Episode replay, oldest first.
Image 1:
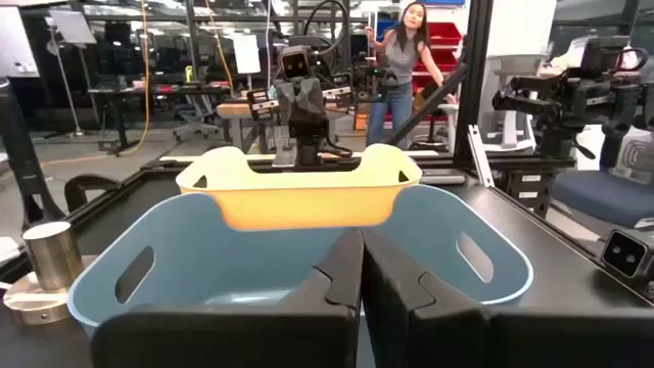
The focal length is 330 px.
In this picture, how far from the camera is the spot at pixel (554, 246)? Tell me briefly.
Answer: Around 47.6 cm.
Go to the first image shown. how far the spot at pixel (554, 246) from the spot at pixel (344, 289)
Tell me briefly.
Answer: It comes to 52.7 cm.
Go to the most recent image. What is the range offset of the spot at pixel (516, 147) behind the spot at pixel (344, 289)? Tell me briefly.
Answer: 77.8 cm more distance.
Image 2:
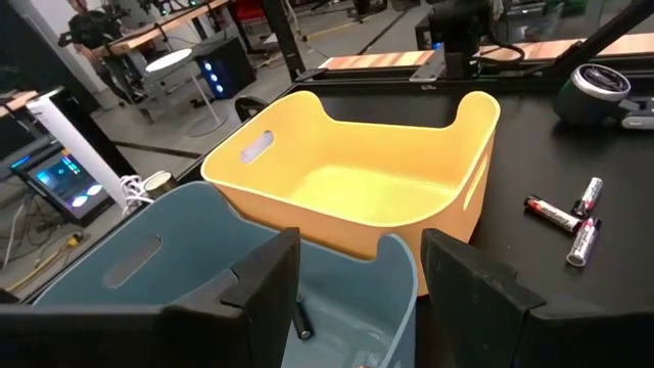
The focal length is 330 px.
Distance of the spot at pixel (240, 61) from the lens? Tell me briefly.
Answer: 411.9 cm.
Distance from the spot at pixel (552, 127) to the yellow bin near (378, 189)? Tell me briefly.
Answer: It comes to 24.2 cm.
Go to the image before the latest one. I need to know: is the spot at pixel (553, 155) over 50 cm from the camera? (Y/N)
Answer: Y.
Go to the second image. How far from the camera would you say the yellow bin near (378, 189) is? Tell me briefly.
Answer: Roughly 42.4 cm from the viewpoint.
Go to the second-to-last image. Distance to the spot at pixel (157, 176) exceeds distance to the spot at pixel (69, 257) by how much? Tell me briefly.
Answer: It's 36.7 cm deeper.
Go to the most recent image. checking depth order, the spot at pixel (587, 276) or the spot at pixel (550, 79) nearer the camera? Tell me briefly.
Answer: The spot at pixel (587, 276) sits closer.
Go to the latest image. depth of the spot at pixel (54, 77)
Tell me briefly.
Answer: 427.3 cm from the camera.
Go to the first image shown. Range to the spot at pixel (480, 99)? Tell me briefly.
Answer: 77.9 cm.
